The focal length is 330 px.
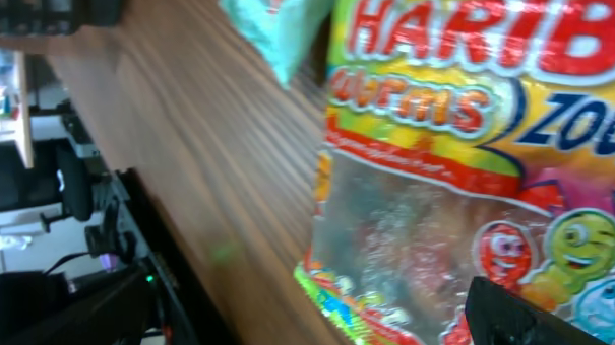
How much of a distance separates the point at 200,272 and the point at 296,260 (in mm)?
138

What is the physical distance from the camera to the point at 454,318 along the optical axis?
0.114 m

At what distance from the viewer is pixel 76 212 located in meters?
2.071

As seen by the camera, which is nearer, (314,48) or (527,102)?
(527,102)

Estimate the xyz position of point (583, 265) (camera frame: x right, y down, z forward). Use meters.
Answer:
(0.074, 0.025, 0.088)

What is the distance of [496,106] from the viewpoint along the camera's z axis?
0.298 ft

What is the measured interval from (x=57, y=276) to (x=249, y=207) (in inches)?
7.03

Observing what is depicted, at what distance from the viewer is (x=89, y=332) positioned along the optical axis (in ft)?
0.231

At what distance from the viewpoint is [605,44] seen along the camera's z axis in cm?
7.6

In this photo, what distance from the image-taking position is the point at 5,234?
225.0 cm

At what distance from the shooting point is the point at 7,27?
0.285m

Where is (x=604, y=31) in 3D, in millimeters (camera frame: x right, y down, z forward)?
(70, -33, 76)

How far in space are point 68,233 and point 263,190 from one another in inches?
115.53

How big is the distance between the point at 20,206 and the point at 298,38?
2649 millimetres

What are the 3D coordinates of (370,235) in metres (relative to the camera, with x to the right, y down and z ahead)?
(0.025, 0.025, 0.131)

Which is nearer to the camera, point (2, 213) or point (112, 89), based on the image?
point (112, 89)

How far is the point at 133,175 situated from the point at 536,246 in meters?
0.393

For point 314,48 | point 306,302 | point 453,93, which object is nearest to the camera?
point 453,93

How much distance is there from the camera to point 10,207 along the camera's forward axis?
2.028 meters

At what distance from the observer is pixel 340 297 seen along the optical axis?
151mm

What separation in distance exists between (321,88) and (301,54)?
0.024 metres

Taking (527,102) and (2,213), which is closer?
(527,102)

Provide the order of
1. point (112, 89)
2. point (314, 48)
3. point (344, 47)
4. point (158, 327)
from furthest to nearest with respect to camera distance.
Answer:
point (112, 89), point (158, 327), point (314, 48), point (344, 47)
